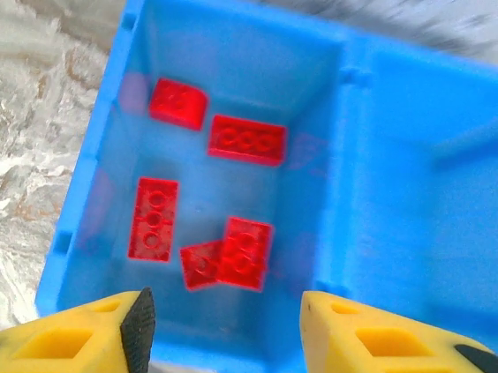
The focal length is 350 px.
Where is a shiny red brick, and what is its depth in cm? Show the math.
Position in the image: (246, 138)
Edges: (210, 134), (283, 147)
Apparent size = √((283 - 210)² + (147 - 134)²) = 74 px
Physical size ≈ 6.4 cm
Distance from the camera = focal length · physical size / apparent size = 350 · 6.4 / 74 = 30.3 cm
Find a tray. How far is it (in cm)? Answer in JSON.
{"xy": [224, 65], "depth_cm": 27.6}
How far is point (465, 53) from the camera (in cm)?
32.1
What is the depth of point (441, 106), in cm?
27.2
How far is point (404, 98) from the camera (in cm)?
27.1
